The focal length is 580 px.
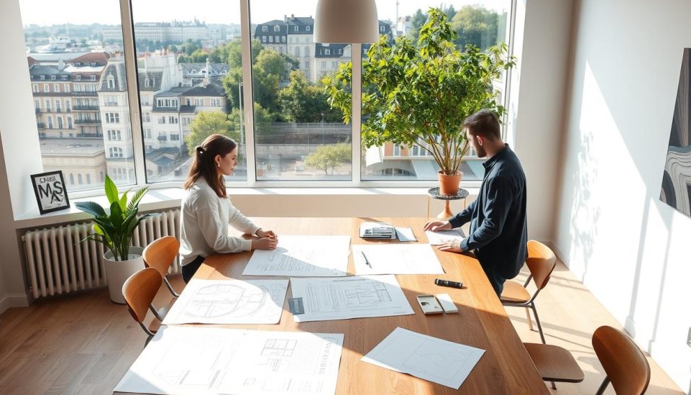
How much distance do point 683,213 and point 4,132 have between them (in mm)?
4431

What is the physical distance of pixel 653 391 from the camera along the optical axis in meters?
3.27

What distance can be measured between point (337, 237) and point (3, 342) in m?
2.45

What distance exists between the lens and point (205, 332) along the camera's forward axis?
7.16 ft

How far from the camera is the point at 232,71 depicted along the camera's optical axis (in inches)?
201

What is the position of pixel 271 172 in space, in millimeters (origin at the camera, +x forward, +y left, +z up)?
(5413, 687, 233)

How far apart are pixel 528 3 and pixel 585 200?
5.53 feet

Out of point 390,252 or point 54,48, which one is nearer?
point 390,252

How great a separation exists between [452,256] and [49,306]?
3.21m

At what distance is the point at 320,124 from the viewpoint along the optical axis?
5.30m

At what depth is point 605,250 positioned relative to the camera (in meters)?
4.31

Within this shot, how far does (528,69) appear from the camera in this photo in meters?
4.96

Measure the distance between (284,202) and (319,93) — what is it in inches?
40.2

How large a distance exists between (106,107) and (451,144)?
2871 millimetres

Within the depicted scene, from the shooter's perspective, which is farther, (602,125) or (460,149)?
(460,149)

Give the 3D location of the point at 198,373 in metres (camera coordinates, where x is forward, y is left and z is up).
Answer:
(1.92, 0.48, -0.58)

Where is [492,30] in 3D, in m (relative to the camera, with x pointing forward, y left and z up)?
(5.12, -1.30, 1.47)

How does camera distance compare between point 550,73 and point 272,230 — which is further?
point 550,73

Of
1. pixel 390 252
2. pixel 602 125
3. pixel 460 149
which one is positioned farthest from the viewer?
pixel 460 149

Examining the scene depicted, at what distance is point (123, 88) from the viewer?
4.90m

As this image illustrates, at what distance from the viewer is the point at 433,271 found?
2.76m

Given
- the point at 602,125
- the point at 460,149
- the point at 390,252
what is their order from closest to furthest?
the point at 390,252 < the point at 602,125 < the point at 460,149

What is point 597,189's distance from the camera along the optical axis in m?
4.42
